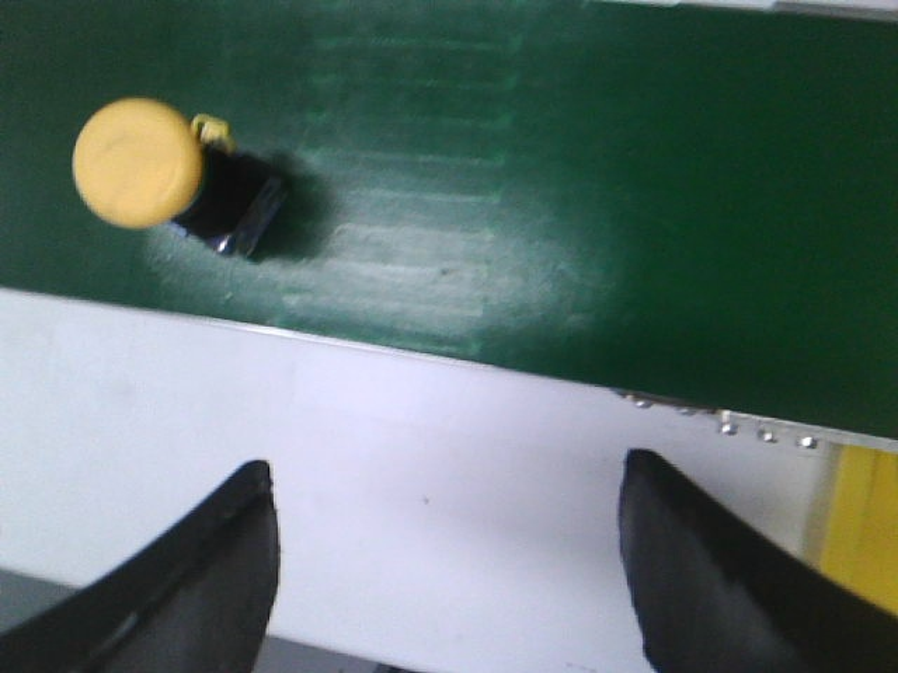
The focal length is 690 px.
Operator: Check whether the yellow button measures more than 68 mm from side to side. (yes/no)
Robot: No
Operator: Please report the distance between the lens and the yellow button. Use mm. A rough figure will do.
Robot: About 201 mm
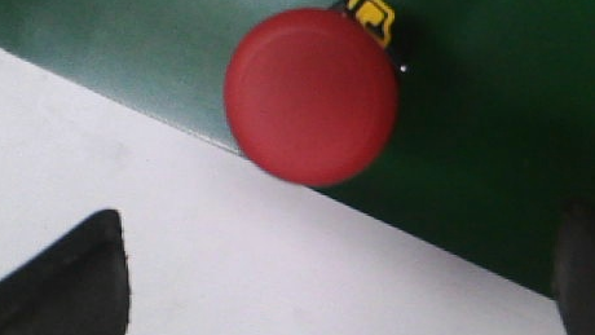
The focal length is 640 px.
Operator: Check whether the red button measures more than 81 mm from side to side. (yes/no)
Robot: No
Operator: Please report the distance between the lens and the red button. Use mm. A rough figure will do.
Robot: About 124 mm
